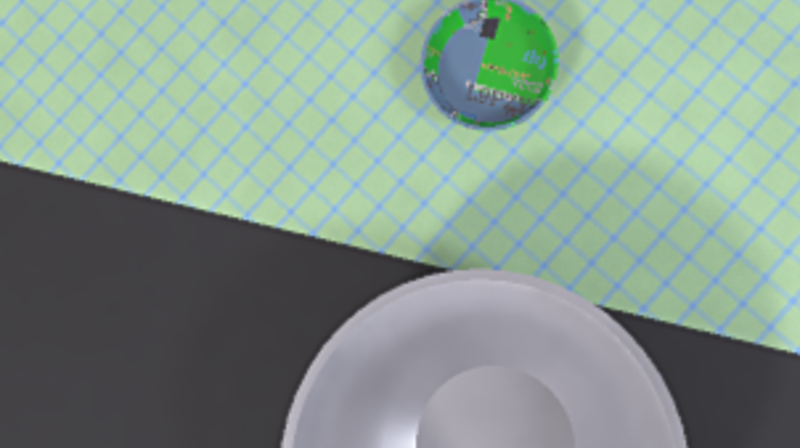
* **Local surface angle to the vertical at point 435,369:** 56 degrees
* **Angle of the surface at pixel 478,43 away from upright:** 90 degrees
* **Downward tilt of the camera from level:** 78 degrees
